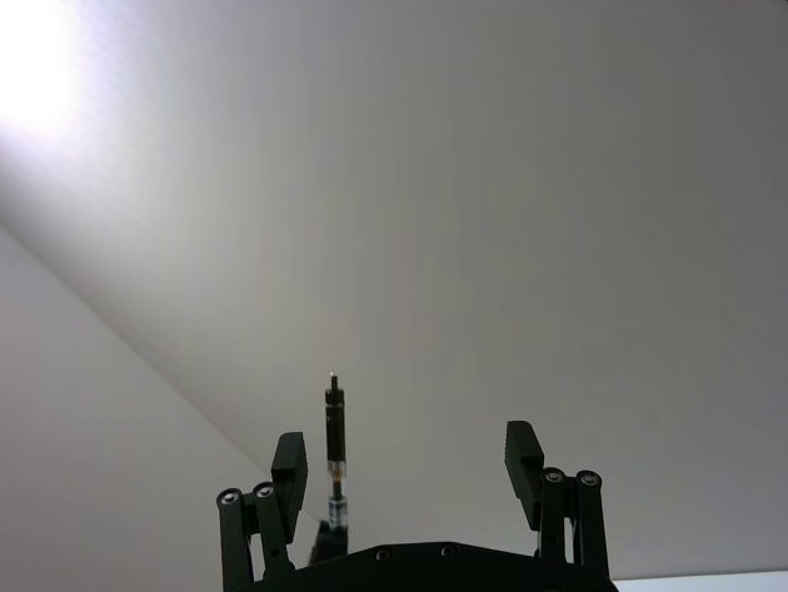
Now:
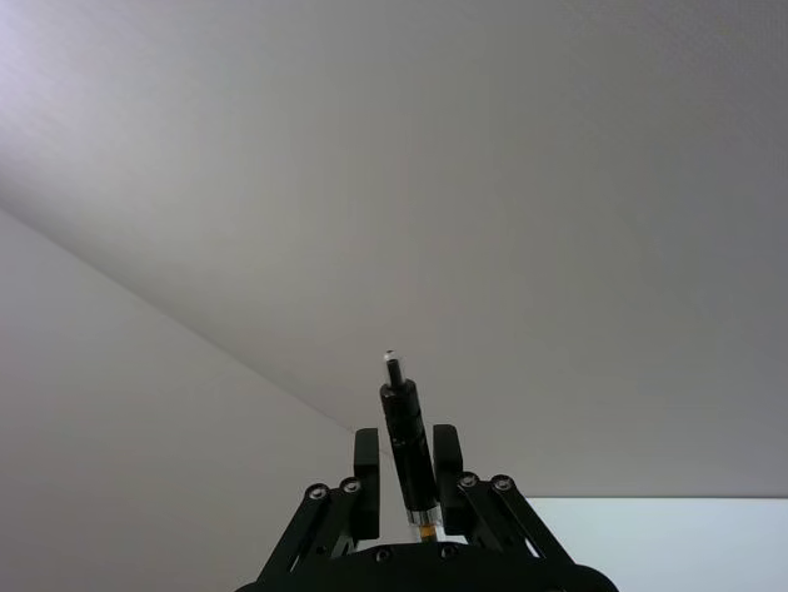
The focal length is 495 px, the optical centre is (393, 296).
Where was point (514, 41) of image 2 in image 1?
[431, 229]
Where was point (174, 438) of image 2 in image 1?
[151, 495]
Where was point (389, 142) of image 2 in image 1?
[361, 271]
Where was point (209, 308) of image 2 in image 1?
[209, 381]
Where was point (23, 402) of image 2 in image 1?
[29, 441]
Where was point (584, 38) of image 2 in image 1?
[465, 233]
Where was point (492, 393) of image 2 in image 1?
[427, 473]
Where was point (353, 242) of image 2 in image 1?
[332, 335]
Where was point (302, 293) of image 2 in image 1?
[288, 373]
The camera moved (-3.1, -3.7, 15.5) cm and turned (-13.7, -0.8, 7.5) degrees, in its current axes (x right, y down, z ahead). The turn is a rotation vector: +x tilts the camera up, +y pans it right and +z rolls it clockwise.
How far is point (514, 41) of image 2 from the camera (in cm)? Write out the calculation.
In image 1: (431, 229)
Lens distortion: small
With the camera's turn undone = (431, 229) rotated by (13.7, 0.8, -7.5) degrees = (423, 97)
Parallax in x = 423 − 514 = -91 px
Pixels from centre = 423 − 393 = 30 px
Depth = (focal length × move right − pixels from centre × move ahead) ÷ parallax = (495 × (-3.1) − 30 × 15.5) ÷ (-91) = (-1534.5 − 465) ÷ (-91) = -1999.5 ÷ (-91) = 22.0 cm
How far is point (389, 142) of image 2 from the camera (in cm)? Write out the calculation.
In image 1: (361, 271)
Lens distortion: small
With the camera's turn undone = (361, 271) rotated by (13.7, 0.8, -7.5) degrees = (356, 153)
Parallax in x = 356 − 389 = -33 px
Pixels from centre = 356 − 393 = -37 px
Depth = (focal length × move right − pixels from centre × move ahead) ÷ parallax = (495 × (-3.1) − (-37) × 15.5) ÷ (-33) = (-1534.5 − (-573.5)) ÷ (-33) = -961 ÷ (-33) = 29.1 cm
